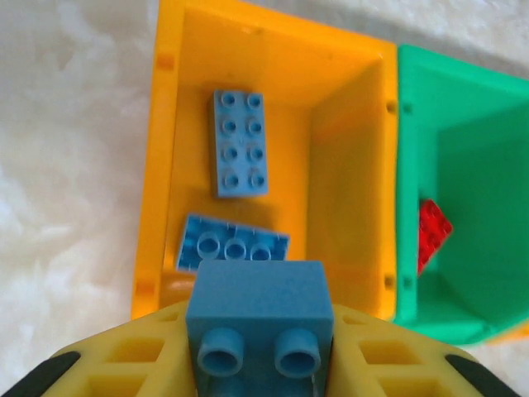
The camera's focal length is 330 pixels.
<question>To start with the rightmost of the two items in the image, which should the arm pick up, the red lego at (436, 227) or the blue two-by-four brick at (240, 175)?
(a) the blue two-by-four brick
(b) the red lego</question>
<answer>b</answer>
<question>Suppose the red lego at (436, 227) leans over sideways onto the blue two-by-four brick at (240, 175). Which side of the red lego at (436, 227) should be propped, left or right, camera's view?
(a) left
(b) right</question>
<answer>a</answer>
